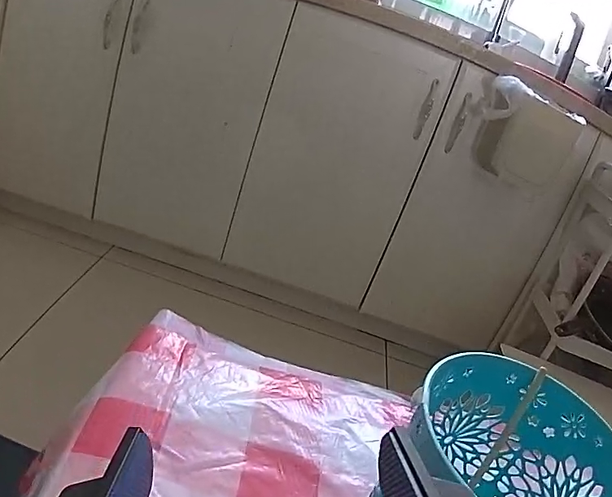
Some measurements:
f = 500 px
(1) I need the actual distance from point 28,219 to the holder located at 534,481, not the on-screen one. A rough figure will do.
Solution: About 56 in.
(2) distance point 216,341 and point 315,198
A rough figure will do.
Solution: About 30 in.
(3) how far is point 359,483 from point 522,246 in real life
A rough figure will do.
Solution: About 38 in.
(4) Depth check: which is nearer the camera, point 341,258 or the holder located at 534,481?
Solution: The holder located at 534,481.
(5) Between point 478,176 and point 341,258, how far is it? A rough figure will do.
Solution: About 15 in.
